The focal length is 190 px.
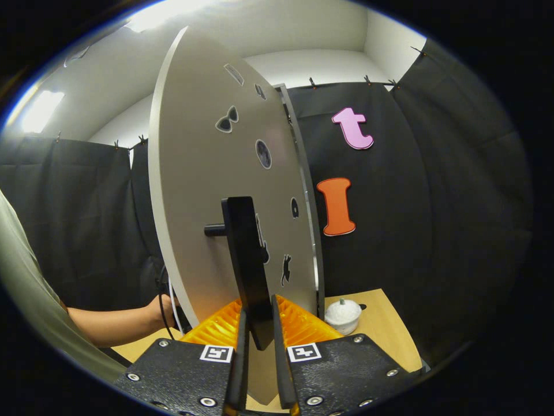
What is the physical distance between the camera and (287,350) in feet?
0.209

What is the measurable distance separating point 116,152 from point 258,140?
93.3 cm

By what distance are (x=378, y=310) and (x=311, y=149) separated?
80.0cm

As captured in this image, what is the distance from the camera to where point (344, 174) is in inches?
29.81

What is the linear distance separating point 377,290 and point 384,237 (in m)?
0.281

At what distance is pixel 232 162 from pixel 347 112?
0.830m

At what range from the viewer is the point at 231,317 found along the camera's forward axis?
0.331 feet

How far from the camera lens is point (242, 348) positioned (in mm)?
68

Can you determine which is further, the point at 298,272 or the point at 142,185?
the point at 142,185

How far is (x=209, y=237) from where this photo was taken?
0.131 meters

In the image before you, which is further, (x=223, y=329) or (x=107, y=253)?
(x=107, y=253)

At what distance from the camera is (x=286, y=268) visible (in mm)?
250

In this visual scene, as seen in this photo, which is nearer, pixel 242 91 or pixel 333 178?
pixel 242 91

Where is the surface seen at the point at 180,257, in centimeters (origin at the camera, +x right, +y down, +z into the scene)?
(-6.2, 3.7, 10.5)

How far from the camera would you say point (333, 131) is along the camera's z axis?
0.758 m

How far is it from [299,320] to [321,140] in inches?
32.26

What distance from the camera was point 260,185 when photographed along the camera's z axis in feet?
0.733

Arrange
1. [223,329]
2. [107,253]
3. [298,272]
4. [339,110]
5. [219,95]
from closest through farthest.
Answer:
1. [223,329]
2. [219,95]
3. [298,272]
4. [107,253]
5. [339,110]

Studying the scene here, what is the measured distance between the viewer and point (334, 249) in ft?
2.533

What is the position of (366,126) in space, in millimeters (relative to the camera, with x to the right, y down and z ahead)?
(435, -432, 723)

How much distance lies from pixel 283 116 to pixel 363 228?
24.07 inches

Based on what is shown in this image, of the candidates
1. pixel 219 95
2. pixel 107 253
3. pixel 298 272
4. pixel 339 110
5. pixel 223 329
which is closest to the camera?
pixel 223 329

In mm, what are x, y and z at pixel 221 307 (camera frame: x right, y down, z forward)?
(-42, 90, 122)
